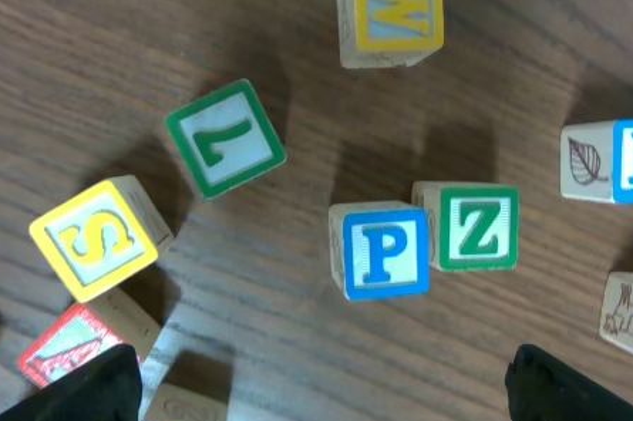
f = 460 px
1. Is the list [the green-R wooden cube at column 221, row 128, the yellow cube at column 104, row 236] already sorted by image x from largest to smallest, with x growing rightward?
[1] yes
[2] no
1
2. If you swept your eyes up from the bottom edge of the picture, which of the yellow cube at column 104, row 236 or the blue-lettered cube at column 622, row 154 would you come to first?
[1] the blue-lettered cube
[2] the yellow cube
2
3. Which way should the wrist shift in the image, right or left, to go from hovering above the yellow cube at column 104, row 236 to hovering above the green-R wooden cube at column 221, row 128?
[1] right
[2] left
1
